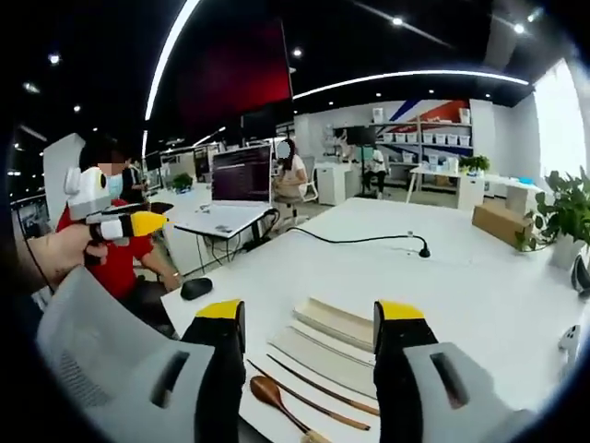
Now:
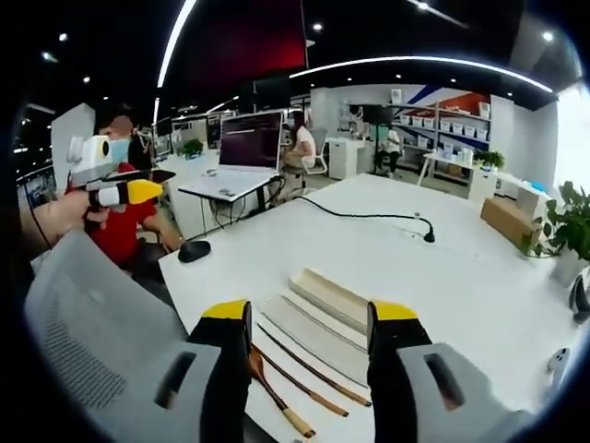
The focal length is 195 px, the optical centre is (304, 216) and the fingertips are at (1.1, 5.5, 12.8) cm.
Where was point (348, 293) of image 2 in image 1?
[353, 317]
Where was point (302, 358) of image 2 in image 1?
[317, 382]
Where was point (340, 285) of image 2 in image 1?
[345, 310]
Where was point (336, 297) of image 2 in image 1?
[343, 322]
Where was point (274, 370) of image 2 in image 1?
[291, 397]
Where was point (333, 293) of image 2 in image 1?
[339, 319]
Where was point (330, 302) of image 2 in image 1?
[337, 327]
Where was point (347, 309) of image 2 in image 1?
[354, 332]
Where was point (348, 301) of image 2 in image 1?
[354, 324]
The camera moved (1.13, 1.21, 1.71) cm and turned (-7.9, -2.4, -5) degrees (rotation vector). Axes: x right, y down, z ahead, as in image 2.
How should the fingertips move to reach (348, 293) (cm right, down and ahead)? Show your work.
Match in image 1: (353, 317)
Lens distortion: too large to triangulate
Depth by eye ≈ 33.4 cm
Right of the camera ≈ 7.9 cm
Down from the camera ≈ 14.3 cm
From the fingertips = (right, down, depth) - fingertips = (7.9, 14.3, 33.4) - (1.1, 5.5, 12.8) = (6.8, 8.8, 20.6) cm
Between the fingers? no
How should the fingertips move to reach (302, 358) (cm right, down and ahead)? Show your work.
Match in image 1: (317, 382)
Lens distortion: too large to triangulate
Depth by eye ≈ 23.8 cm
Right of the camera ≈ -0.3 cm
Down from the camera ≈ 21.5 cm
From the fingertips = (right, down, depth) - fingertips = (-0.3, 21.5, 23.8) - (1.1, 5.5, 12.8) = (-1.4, 16.0, 11.0) cm
Between the fingers? no
